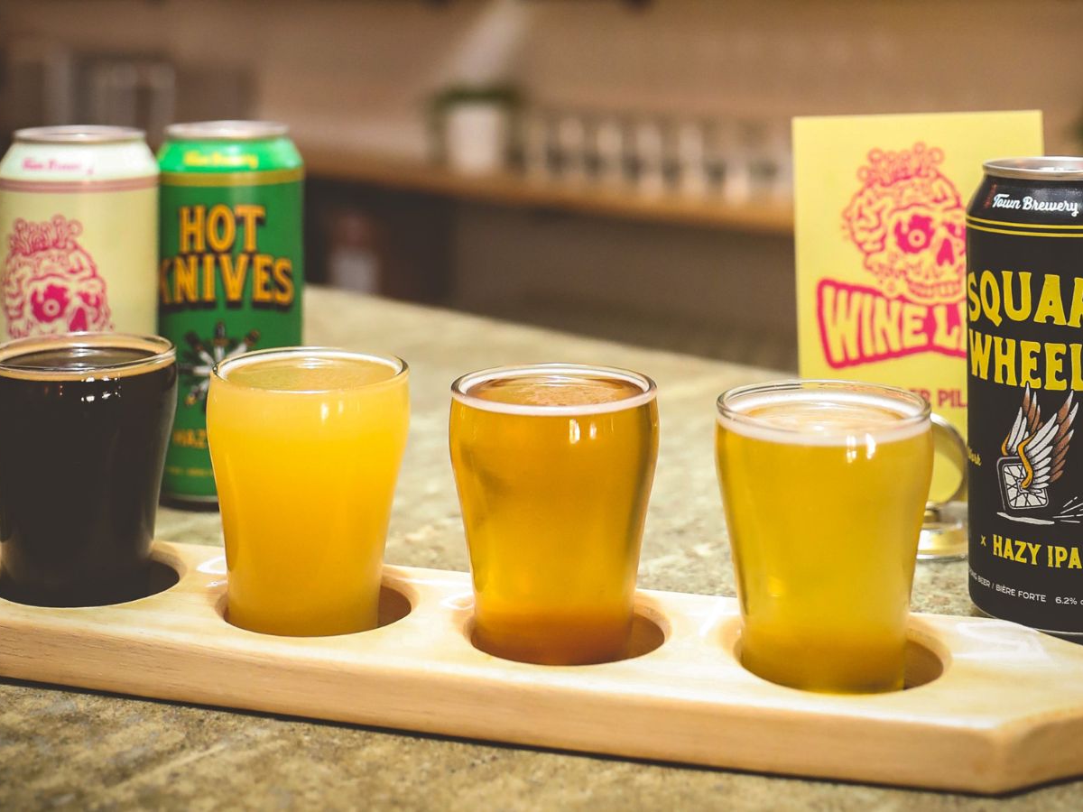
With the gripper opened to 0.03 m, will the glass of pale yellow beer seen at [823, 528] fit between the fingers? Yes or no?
no
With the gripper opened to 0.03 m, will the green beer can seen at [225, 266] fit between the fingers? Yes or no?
no
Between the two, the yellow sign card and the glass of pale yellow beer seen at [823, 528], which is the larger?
Of the yellow sign card and the glass of pale yellow beer seen at [823, 528], the object with the longer maximum extent is the yellow sign card.
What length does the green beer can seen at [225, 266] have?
The maximum extent of the green beer can seen at [225, 266] is roughly 0.153 m.
